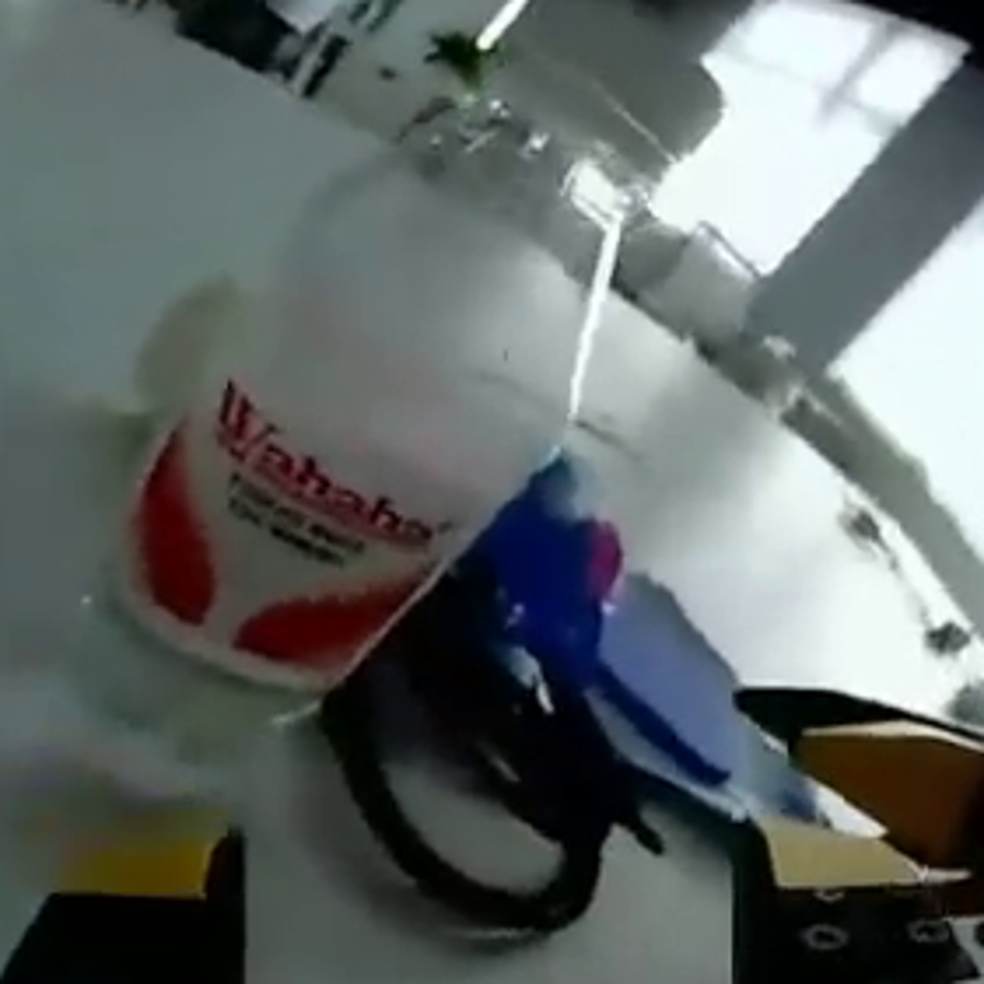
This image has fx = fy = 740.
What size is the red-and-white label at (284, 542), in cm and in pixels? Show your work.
True span ≈ 4.6 cm
Edges: (146, 481), (408, 598)
Span in pixels = √((408 − 146)² + (598 − 481)²) = 287 px
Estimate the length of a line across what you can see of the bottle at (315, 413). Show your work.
True span ≈ 4.7 cm
Edges: (214, 348), (485, 522)
Span in pixels = √((485 − 214)² + (522 − 348)²) = 322 px
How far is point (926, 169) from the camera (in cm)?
246.2
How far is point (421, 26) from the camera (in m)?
4.50
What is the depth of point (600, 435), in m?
0.55
